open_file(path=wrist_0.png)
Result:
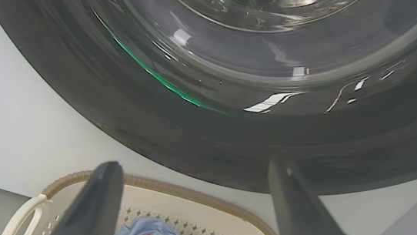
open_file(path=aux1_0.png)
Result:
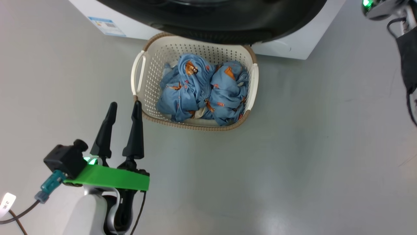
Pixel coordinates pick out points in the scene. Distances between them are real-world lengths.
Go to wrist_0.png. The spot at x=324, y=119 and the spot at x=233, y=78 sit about 91 mm from each other.
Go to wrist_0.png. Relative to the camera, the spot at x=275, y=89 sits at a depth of 352 mm.
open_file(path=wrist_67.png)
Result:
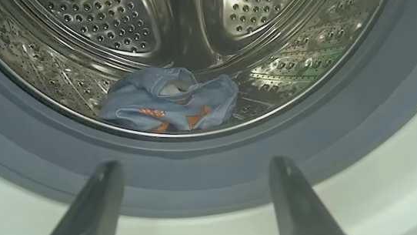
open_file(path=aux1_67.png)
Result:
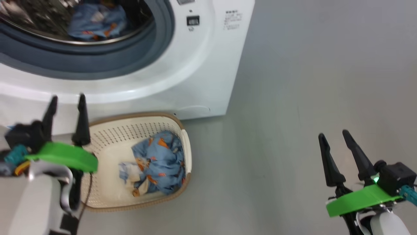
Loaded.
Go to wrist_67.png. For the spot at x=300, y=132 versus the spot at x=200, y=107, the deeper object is the spot at x=200, y=107.
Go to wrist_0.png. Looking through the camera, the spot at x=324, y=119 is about 349 mm away.
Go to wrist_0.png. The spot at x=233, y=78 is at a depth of 356 mm.
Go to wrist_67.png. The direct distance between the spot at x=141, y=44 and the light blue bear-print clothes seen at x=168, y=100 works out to 194 mm.
